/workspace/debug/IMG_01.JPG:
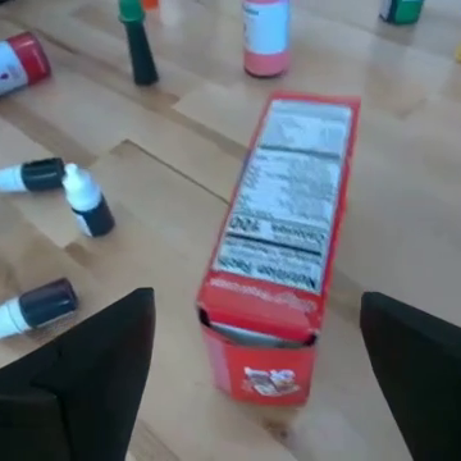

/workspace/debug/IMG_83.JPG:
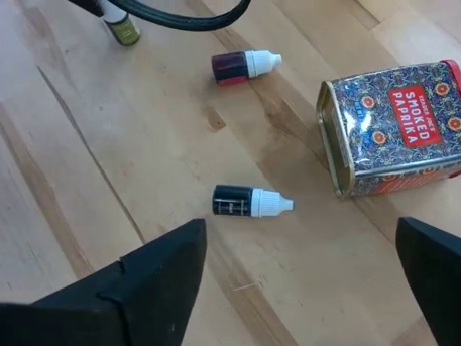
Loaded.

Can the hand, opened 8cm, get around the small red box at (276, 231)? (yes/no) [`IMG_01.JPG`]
yes
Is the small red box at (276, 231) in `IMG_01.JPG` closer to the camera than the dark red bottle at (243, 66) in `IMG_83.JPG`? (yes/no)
yes
